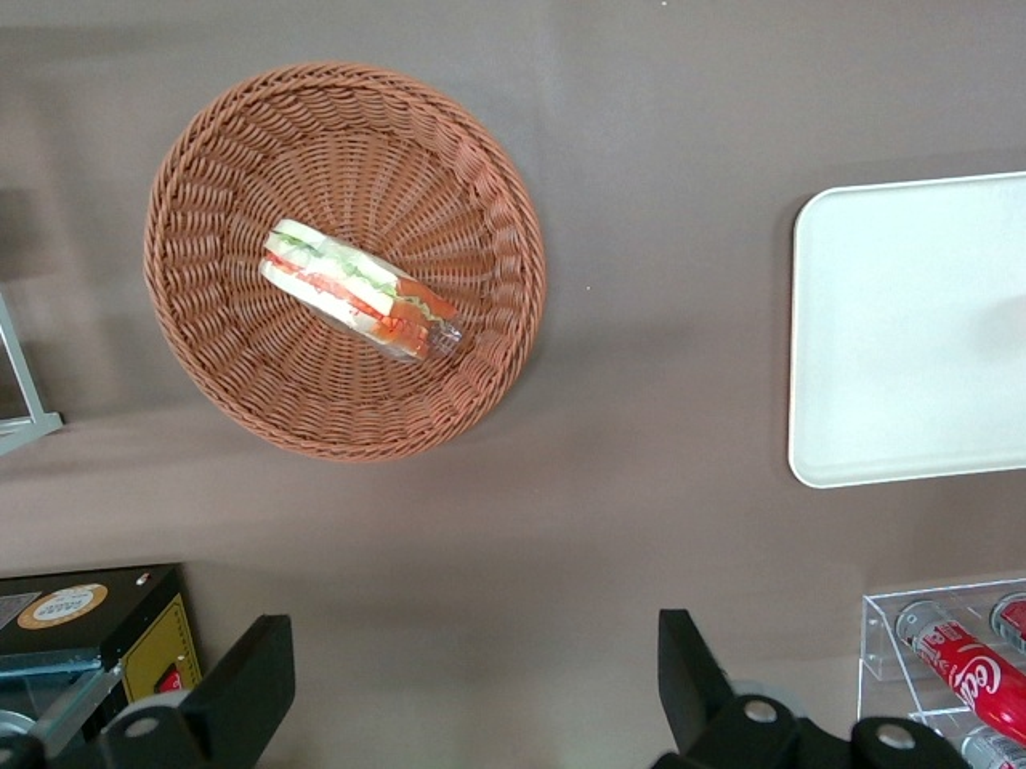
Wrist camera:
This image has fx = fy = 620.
Question: Quick check: how far is the reddish-brown wicker basket near <467, 177> from the sandwich near <359, 290>?
a. 23.4 cm
b. 13.7 cm
c. 8.1 cm
Answer: b.

Question: Tell me how wide the reddish-brown wicker basket near <467, 177> is.
a. 14.6 cm
b. 7.2 cm
c. 59.8 cm
d. 29.6 cm
Answer: d.

Question: How wide is the sandwich near <359, 290> from the gripper's point of view?
a. 8.1 cm
b. 5.1 cm
Answer: b.

